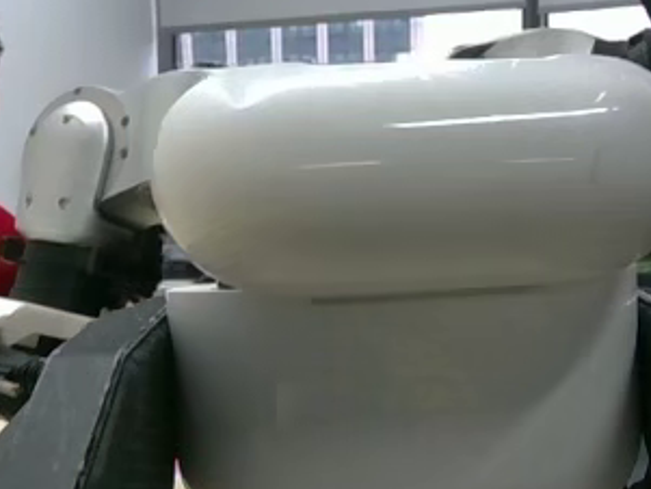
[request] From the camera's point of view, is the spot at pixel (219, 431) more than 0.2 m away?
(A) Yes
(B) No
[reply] B
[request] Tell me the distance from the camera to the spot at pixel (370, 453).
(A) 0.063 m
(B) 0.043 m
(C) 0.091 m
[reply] C
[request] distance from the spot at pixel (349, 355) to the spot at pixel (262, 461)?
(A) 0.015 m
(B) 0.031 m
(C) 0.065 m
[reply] A
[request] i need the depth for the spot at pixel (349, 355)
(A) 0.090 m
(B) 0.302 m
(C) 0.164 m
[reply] A
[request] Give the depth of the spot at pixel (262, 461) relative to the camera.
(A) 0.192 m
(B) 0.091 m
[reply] B
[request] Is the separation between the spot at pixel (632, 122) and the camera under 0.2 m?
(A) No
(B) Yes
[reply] B
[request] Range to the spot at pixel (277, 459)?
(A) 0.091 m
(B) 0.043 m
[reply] A
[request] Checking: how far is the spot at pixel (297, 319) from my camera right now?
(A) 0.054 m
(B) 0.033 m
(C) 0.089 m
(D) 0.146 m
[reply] C
